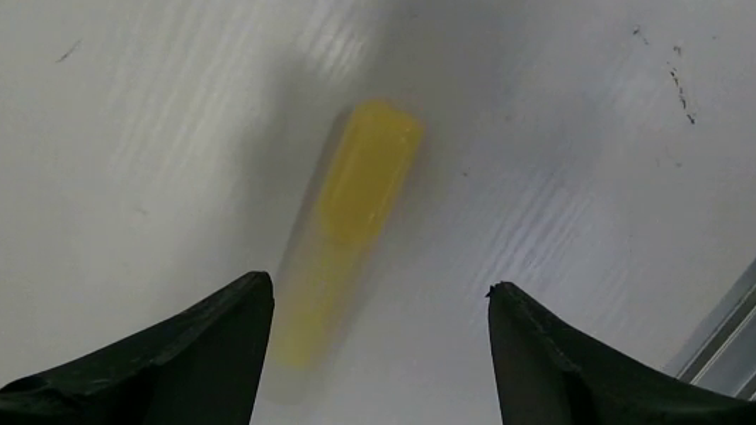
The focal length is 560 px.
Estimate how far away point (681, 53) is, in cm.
18.2
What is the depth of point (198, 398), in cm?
10.0
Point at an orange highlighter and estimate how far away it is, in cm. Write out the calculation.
Position in the image: (380, 139)
Endpoints: (306, 221), (370, 250)
Size in the image = √((370 - 306)² + (250 - 221)²) = 70 px
Physical size ≈ 2.5 cm
Distance from the camera = focal length · physical size / size in the image = 560 · 2.5 / 70 = 20.0 cm
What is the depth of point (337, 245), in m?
0.194
